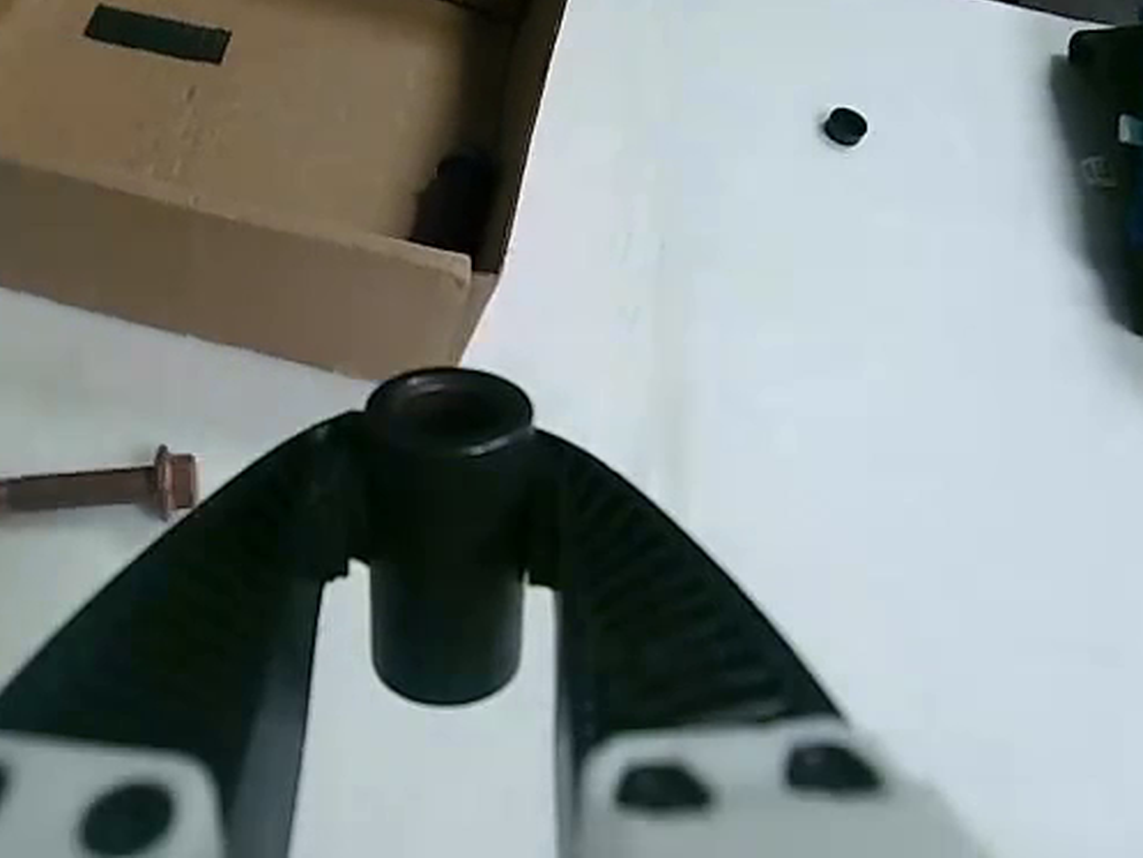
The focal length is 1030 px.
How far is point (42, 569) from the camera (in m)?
0.269
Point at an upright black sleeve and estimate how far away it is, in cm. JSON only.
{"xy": [445, 534], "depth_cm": 12.5}
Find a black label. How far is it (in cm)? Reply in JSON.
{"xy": [157, 35], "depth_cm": 38.1}
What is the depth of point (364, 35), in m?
0.403
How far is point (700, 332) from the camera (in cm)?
35.5
